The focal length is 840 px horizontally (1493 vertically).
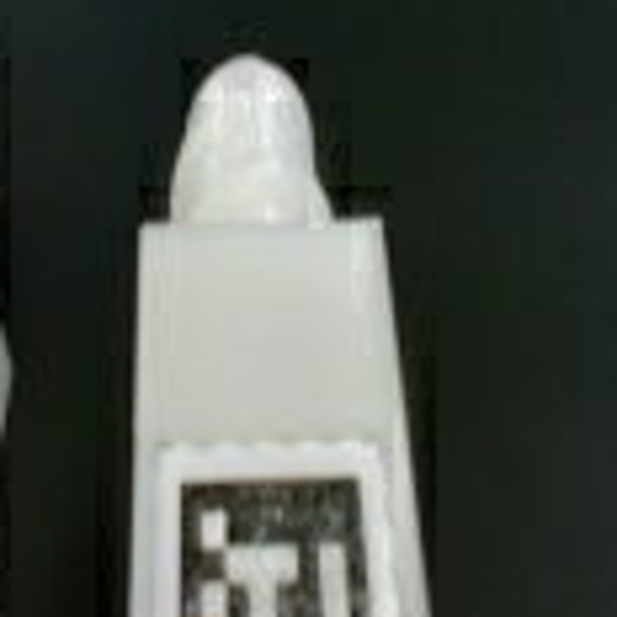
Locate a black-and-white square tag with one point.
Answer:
(279, 470)

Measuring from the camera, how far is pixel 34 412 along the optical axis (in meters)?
0.14

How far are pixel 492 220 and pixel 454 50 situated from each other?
0.03 metres

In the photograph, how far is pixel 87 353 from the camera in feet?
0.46

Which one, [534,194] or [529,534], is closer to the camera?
[529,534]

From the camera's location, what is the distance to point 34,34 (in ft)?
0.57

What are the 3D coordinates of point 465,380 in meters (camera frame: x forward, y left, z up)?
(0.136, -0.025, -0.006)

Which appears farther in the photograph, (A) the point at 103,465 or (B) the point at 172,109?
(B) the point at 172,109

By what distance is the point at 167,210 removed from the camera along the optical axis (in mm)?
154

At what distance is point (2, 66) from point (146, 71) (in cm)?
3.1

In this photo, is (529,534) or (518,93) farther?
(518,93)

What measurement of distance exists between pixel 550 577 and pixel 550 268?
0.04 m

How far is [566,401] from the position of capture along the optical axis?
0.438 ft

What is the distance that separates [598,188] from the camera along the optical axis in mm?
152

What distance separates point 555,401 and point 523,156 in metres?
0.03

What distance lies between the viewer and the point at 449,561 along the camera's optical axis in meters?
0.12

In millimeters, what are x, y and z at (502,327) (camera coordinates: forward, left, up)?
(140, -31, -2)

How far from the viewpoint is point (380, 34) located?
171mm
